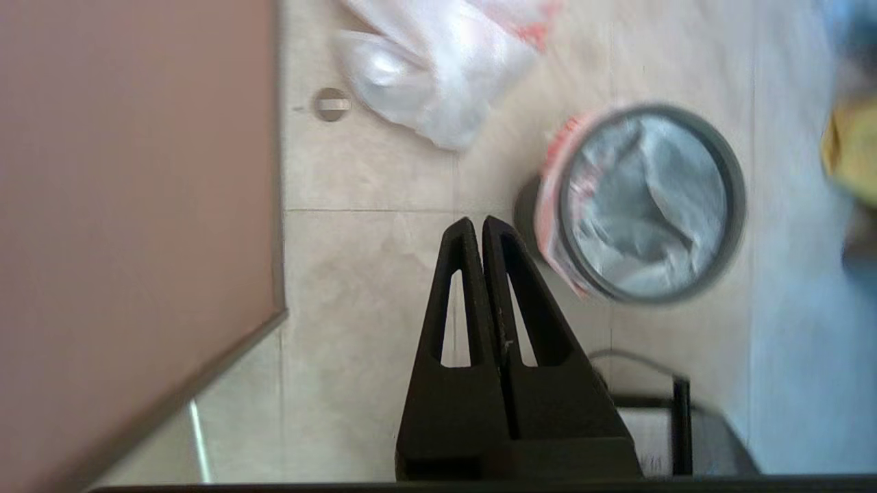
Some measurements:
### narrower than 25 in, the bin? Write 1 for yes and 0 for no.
1

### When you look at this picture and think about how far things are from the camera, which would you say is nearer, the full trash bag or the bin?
bin

